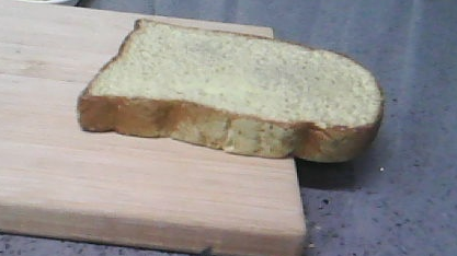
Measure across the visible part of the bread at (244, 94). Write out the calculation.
Actual size ≈ 13.7 cm
Edge pixels: (99, 72), (381, 115)
Size in the image = √((381 - 99)² + (115 - 72)²) = 285 px
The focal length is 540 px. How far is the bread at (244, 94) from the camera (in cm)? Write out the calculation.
Depth = focal length · actual size / size in the image = 540 · 13.7 / 285 = 26.0 cm
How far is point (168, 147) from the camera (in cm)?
24.7
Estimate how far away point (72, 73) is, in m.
0.30
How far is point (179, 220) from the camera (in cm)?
20.4
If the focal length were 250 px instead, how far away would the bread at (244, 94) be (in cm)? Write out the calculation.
Depth = focal length · actual size / size in the image = 250 · 13.7 / 285 = 12.0 cm
